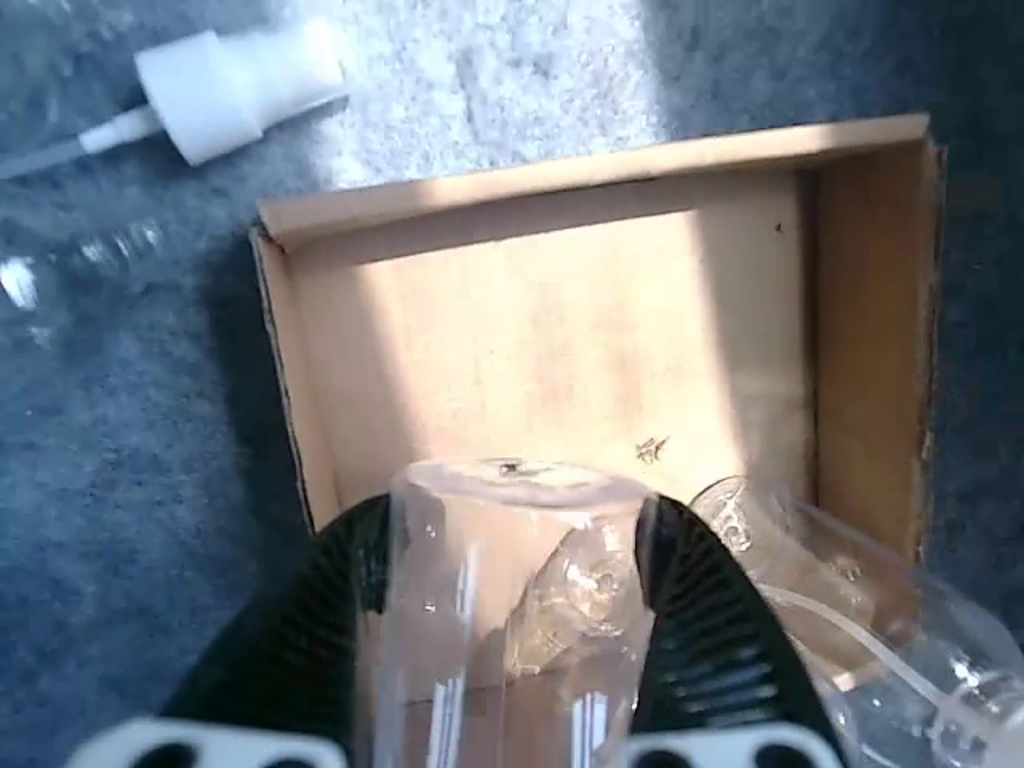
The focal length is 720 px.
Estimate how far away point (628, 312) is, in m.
0.20
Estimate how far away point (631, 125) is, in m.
0.19
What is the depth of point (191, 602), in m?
0.19
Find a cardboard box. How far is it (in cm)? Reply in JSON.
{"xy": [592, 160], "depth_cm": 14.6}
